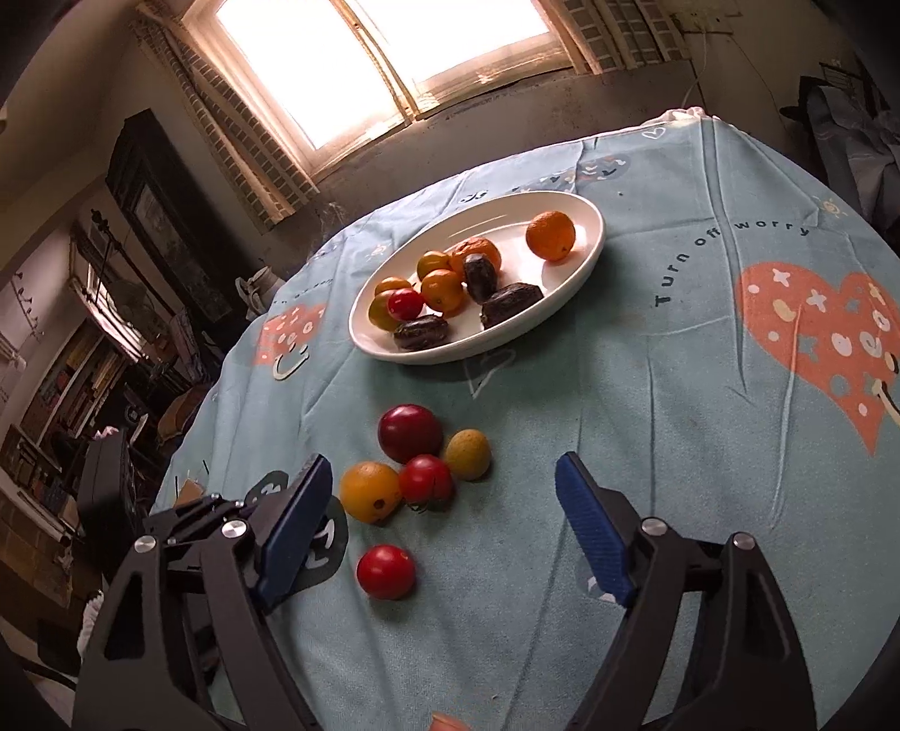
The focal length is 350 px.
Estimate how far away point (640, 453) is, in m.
0.146
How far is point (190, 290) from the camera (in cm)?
149.3
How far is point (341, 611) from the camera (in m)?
0.160
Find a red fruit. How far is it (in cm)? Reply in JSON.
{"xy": [386, 572], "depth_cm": 15.0}
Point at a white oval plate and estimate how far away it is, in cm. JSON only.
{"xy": [501, 219], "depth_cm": 36.6}
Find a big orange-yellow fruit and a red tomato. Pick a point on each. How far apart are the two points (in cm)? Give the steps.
Big orange-yellow fruit: at (551, 232), depth ≈ 25.5 cm
Red tomato: at (404, 305), depth ≈ 27.8 cm
Difference in the image plane ≈ 13.2 cm
Depth difference = 27.8 - 25.5 = 2.3 cm
Straight-line distance = √(difference in the image plane² + depth difference²) = √(13.2² + 2.3²) = 13.4 cm
